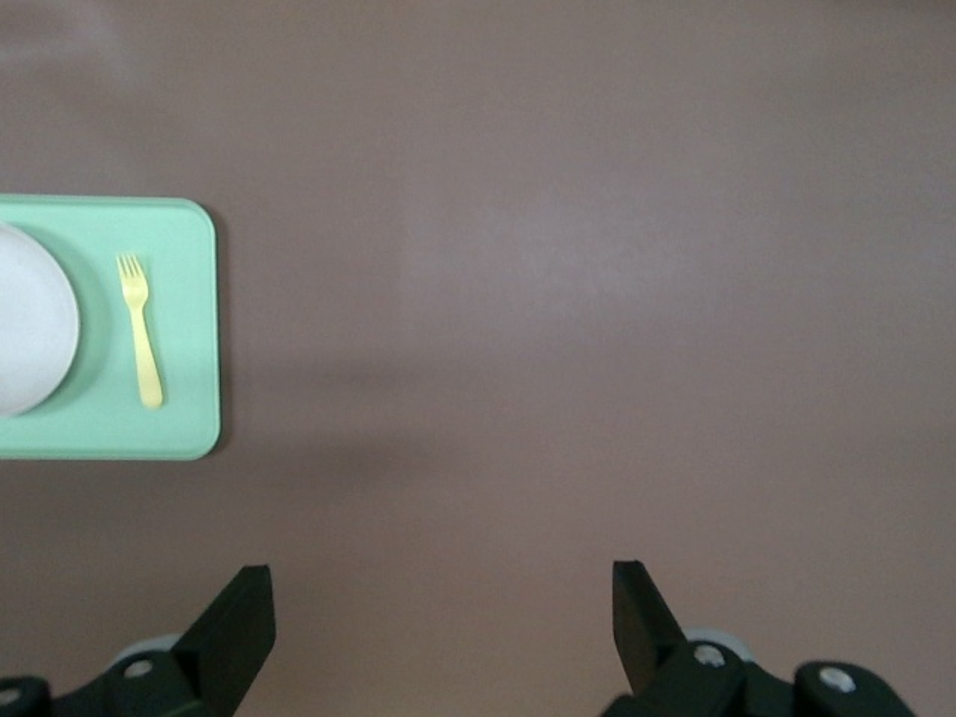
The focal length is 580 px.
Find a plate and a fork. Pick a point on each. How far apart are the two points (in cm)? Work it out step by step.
Plate: pixel (30, 336), depth ≈ 58.5 cm
Fork: pixel (139, 330), depth ≈ 58.8 cm
Difference in the image plane ≈ 11.1 cm
Depth difference = 58.8 - 58.5 = 0.3 cm
Total distance = sqrt(difference in the image plane^2 + depth difference^2) = sqrt(11.1^2 + 0.3^2) = 11.1 cm
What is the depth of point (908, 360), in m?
0.618
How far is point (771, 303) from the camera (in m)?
0.608
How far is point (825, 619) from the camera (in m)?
0.644
